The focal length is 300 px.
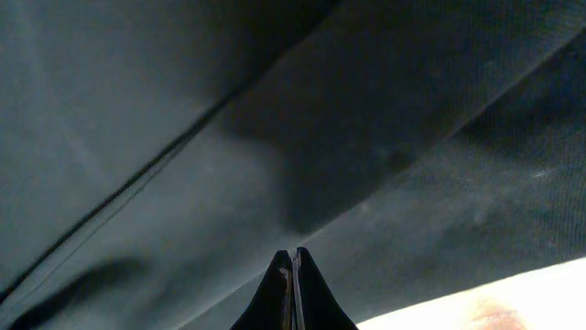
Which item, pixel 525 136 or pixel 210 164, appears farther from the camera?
pixel 210 164

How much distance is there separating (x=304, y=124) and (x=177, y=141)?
0.173 ft

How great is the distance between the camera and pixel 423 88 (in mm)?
93

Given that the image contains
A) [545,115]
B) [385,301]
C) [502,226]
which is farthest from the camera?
[385,301]

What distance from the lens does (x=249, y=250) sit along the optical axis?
0.138 metres

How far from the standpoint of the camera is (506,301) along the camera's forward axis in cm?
12.8

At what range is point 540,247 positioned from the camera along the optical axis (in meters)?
0.112

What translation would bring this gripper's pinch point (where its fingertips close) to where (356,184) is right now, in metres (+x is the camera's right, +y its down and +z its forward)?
(0.026, -0.027, 0.019)

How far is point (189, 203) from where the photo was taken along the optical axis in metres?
0.133

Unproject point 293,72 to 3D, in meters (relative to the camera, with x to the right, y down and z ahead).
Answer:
(0.001, -0.030, 0.099)

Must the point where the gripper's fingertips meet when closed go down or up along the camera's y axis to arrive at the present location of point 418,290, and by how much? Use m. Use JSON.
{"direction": "down", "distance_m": 0.022}

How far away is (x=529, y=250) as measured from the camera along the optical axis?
0.373 feet

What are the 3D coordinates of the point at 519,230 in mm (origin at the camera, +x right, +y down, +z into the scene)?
(86, 25, 111)

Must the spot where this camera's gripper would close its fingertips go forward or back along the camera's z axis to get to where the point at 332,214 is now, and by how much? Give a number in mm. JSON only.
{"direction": "forward", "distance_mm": 27}

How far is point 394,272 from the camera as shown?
0.132m

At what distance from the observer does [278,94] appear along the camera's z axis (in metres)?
0.103

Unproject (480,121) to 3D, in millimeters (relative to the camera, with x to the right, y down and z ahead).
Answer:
(61, -14, 95)

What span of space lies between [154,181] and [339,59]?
9.4 centimetres

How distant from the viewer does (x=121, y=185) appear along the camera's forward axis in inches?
5.39

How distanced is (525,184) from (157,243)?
15.9cm

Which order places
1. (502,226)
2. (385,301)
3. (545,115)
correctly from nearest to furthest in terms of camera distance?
(545,115) → (502,226) → (385,301)

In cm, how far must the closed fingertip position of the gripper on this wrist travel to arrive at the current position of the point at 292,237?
3.5

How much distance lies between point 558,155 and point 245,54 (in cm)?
10.7

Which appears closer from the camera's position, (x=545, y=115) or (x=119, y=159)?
(x=545, y=115)
